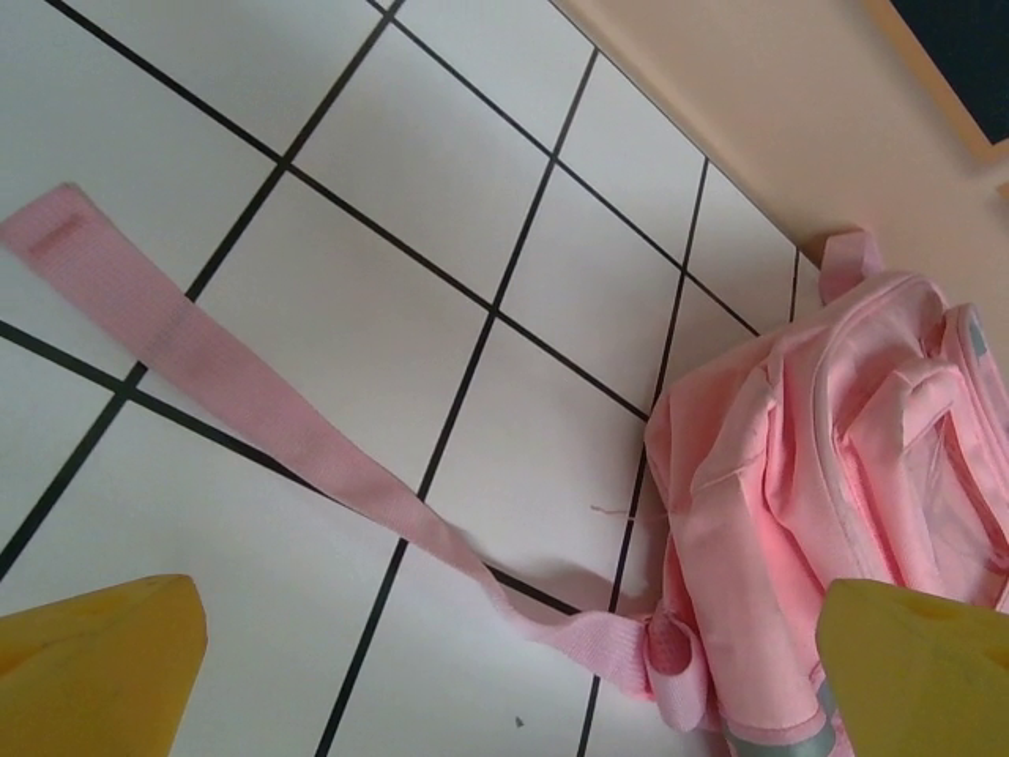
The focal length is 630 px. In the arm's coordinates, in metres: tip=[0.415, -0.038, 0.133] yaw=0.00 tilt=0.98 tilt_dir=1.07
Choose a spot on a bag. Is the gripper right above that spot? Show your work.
Bag: at (820, 473)
Spot straight below the gripper: (269, 609)
Offset right in the image: about 0.152 m
Offset up in the image: about 0.044 m
Image right, in the arm's axes = (cos(yaw), sin(yaw)) = (cos(0.00), sin(0.00)) = (1.000, 0.000)
Image up, in the arm's axes = (-sin(yaw), cos(yaw)) = (0.000, 1.000)
Move = offset right * image right + offset up * image up = 0.152 * (1.000, 0.000) + 0.044 * (0.000, 1.000) = (0.152, 0.044) m
Target = tip + move = (0.415, -0.038) + (0.152, 0.044) = (0.567, 0.006) m
Length of the move = sqrt(0.152^2 + 0.044^2) = 0.158 m
Lined up (within 0.02 m)? 0.158 >= 0.02, so no
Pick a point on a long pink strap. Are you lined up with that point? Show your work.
Long pink strap: at (237, 395)
Spot straight below the gripper: (269, 609)
Offset right in the image: about -0.018 m
Offset up in the image: about 0.064 m
Image right, in the arm's axes = (cos(yaw), sin(yaw)) = (cos(0.00), sin(0.00)) = (1.000, 0.000)
Image up, in the arm's axes = (-sin(yaw), cos(yaw)) = (0.000, 1.000)
Move = offset right * image right + offset up * image up = -0.018 * (1.000, 0.000) + 0.064 * (0.000, 1.000) = (-0.018, 0.064) m
Target = tip + move = (0.415, -0.038) + (-0.018, 0.064) = (0.397, 0.026) m
Length of the move = sqrt((-0.018)^2 + 0.064^2) = 0.066 m
Lined up (within 0.02 m)? 0.066 >= 0.02, so no
